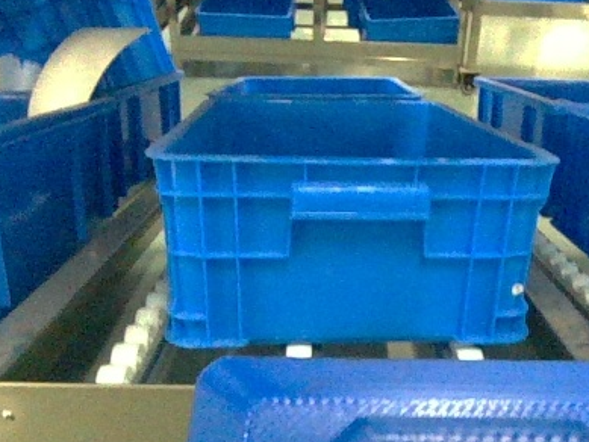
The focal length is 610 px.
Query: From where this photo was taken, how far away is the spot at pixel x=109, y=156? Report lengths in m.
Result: 0.830m
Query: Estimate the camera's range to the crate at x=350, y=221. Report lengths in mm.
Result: 469mm
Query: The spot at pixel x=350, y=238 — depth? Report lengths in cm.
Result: 47.5cm
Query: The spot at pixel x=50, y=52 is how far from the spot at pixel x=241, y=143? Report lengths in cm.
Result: 28.9cm
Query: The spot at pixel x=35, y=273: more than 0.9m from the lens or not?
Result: no
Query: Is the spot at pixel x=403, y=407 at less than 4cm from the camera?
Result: no
